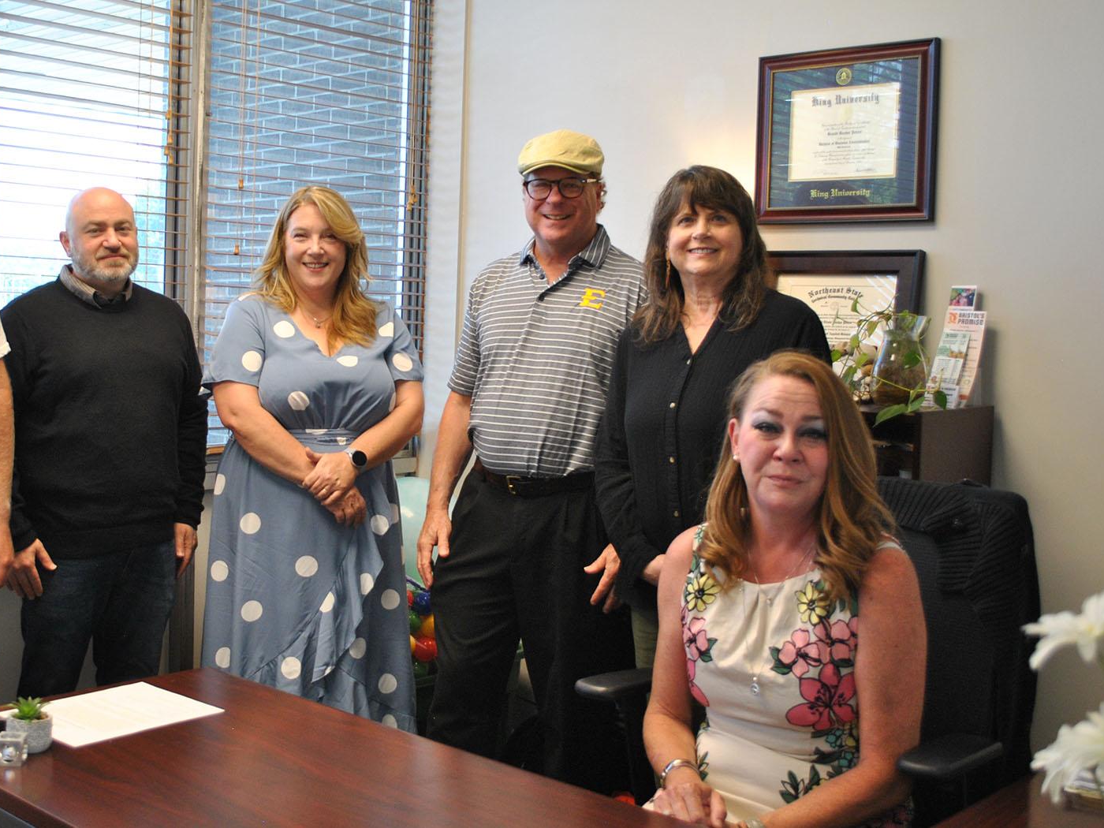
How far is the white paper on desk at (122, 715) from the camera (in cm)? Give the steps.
Opposite edges: (54, 741), (214, 706)
True size: about 25.5 cm
Apparent size = sqrt((214 - 54)^2 + (741 - 706)^2) = 164 px
Focal length: about 1210 px
Distance from the camera = focal length * true size / apparent size = 1210 * 25.5 / 164 = 188.1 cm
